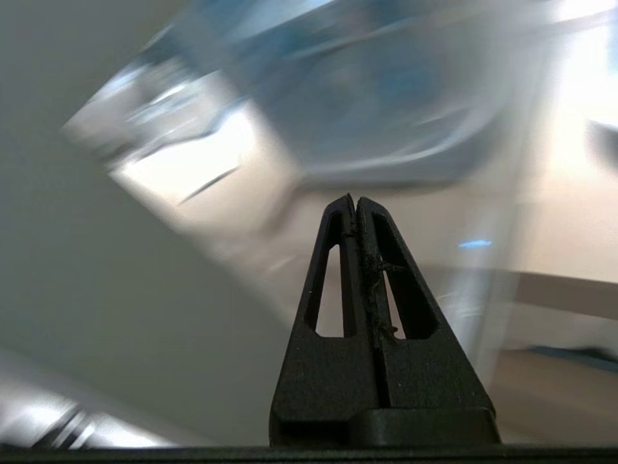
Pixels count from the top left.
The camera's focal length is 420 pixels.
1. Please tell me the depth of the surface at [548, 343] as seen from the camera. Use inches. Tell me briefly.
The surface at [548, 343] appears at a camera distance of 29.6in.
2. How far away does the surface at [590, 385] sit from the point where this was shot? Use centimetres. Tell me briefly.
The surface at [590, 385] has a depth from the camera of 76.2cm.
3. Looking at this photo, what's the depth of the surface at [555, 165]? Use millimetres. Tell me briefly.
Along the camera's viewing axis, the surface at [555, 165] is 509mm out.
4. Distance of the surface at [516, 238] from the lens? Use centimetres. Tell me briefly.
The range from the camera to the surface at [516, 238] is 47.8cm.
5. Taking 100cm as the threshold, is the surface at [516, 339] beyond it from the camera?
no
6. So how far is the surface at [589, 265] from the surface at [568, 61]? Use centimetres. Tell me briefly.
Straight-line distance, the surface at [589, 265] to the surface at [568, 61]: 36.2cm.
